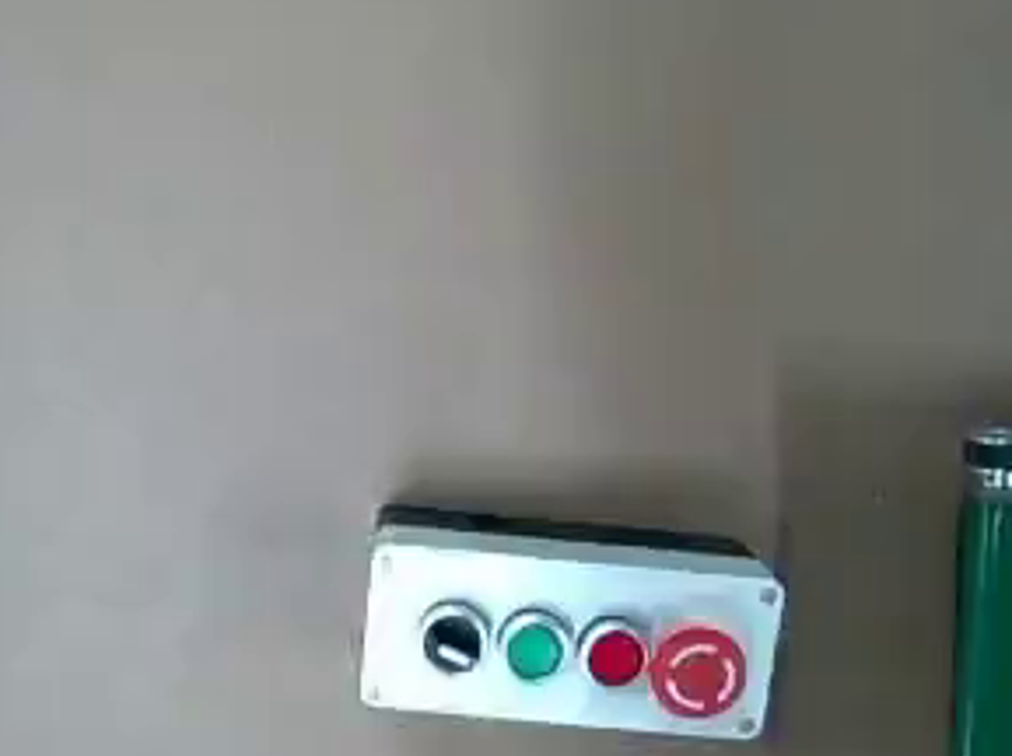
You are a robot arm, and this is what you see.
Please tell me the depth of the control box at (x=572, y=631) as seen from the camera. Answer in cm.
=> about 55.7 centimetres
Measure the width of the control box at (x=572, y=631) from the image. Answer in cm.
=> about 8.4 centimetres
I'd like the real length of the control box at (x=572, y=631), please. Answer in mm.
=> about 170 millimetres
